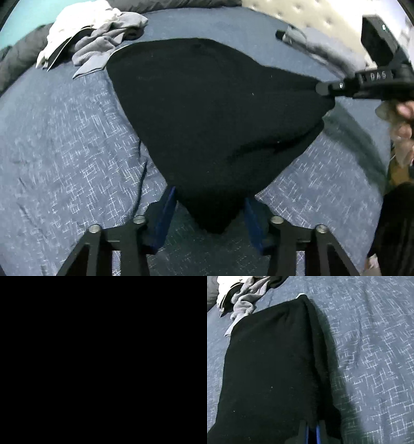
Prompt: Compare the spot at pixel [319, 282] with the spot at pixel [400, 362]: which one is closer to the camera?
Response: The spot at pixel [400, 362]

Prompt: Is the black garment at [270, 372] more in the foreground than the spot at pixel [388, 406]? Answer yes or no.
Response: No

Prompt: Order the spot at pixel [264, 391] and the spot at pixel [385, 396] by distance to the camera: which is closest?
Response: The spot at pixel [385, 396]

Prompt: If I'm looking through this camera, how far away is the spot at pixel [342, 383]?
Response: 198 mm

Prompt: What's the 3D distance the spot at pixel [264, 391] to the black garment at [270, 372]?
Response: 27 mm

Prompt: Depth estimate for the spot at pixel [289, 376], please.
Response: 189 mm

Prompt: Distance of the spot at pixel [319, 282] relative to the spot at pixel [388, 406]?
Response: 323 mm

